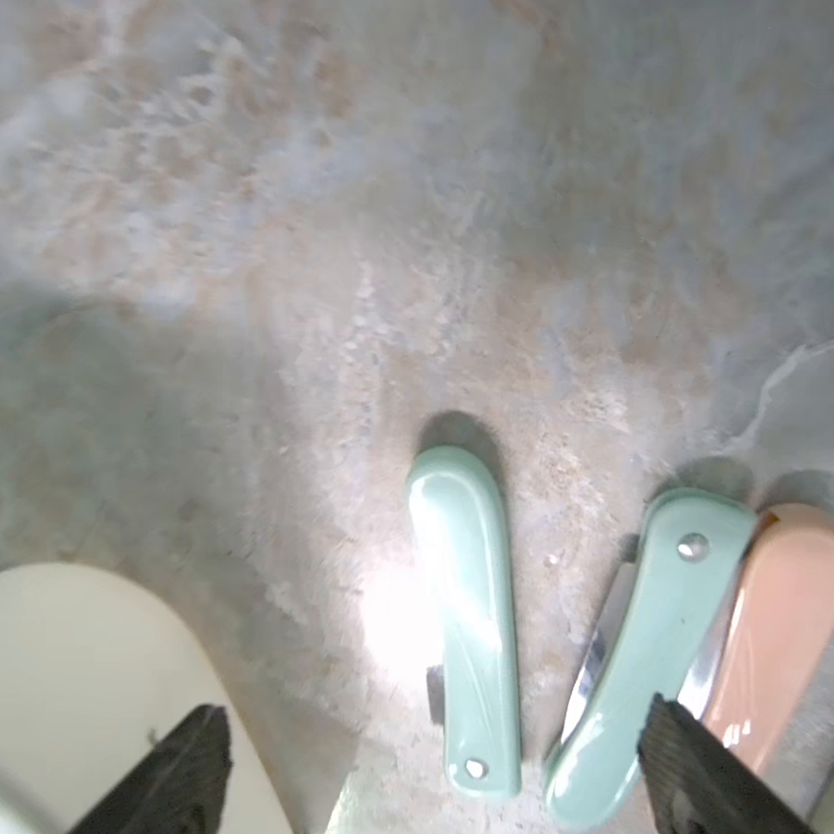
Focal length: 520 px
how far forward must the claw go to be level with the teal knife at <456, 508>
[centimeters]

Approximately 4.0 cm.

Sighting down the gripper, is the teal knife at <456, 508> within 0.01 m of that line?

No.

